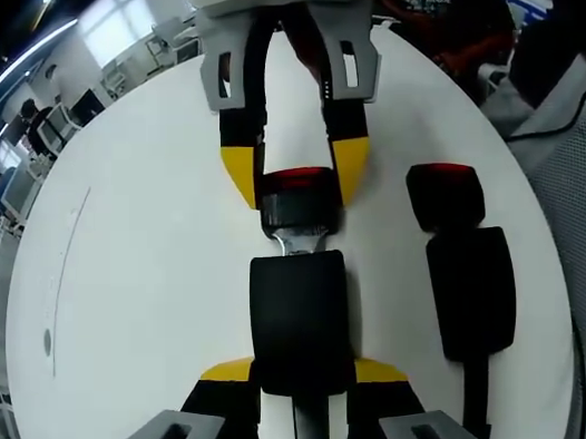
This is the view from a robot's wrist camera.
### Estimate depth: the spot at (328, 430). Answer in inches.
3.5 in.

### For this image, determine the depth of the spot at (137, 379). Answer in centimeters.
12.0 cm.

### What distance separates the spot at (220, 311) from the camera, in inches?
5.5 in.

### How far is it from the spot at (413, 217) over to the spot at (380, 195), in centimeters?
2.9 cm.

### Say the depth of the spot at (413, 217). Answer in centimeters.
14.8 cm.

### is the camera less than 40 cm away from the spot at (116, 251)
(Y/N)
Y.

